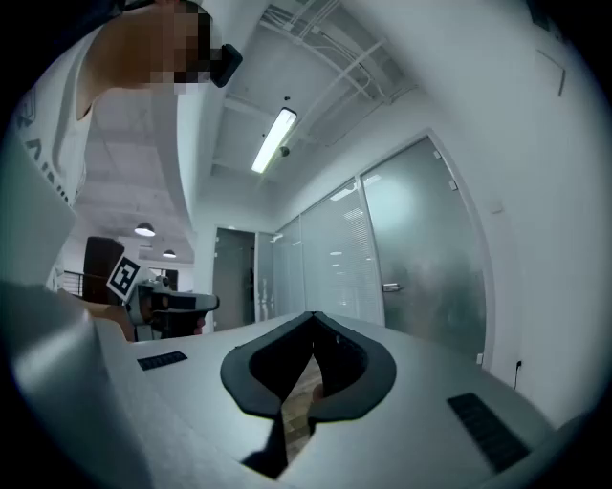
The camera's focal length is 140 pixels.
Which one is more distant from the lens: the spot at (212, 267) or the door at (430, 259)?

Comparing the door at (430, 259) and the spot at (212, 267), the more distant object is the spot at (212, 267).

What's the camera's distance to the spot at (384, 221)?

The spot at (384, 221) lies at roughly 4.3 feet from the camera.

Estimate how far from the lens the spot at (379, 162) is.

Looking through the camera, the spot at (379, 162) is about 4.5 feet away.

Give an estimate of the distance between the spot at (379, 162) and the door at (430, 259).

The estimated distance from the door at (430, 259) to the spot at (379, 162) is 3.6 feet.

What depth would a depth sensor at the camera report for the spot at (349, 195)?

The camera is separated from the spot at (349, 195) by 5.5 feet.

In the actual world, the spot at (349, 195) is how far from the spot at (384, 221)?

The Euclidean distance from the spot at (349, 195) to the spot at (384, 221) measures 1.8 feet.

How much more distant from the viewpoint is the spot at (230, 175) than the spot at (301, 302)?

Behind the spot at (301, 302), at a greater camera distance, sits the spot at (230, 175), by 2.5 feet.

